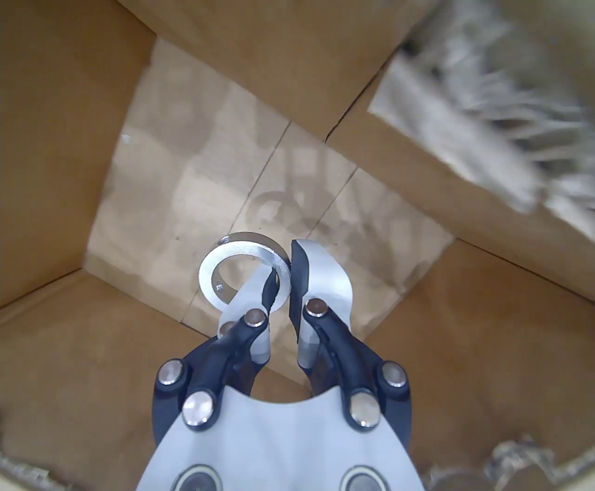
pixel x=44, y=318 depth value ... 17.0 centimetres
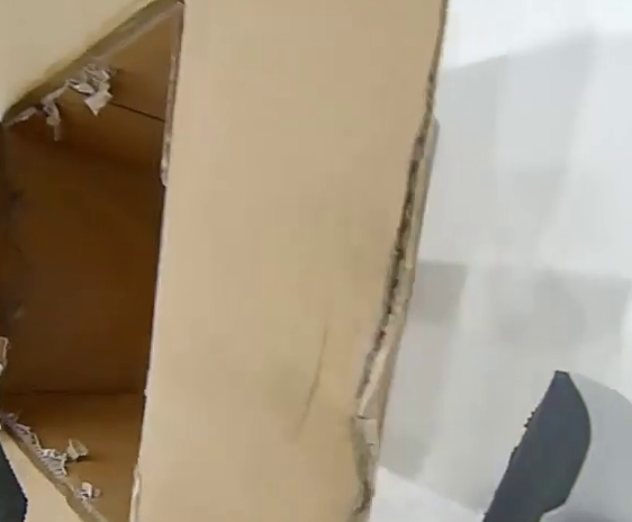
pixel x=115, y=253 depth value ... 50.1 centimetres
